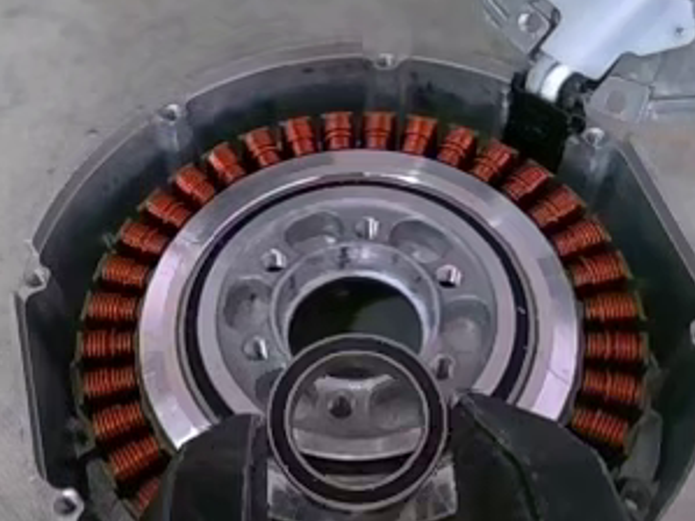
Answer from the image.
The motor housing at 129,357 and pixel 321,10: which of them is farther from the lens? Pixel 321,10.
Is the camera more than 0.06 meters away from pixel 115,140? Yep.
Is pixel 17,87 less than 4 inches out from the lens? Nope.
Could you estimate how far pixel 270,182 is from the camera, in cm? Approximately 13.8 centimeters.
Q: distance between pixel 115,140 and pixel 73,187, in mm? Approximately 10 millimeters.
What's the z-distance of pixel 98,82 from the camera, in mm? Approximately 189 millimeters.
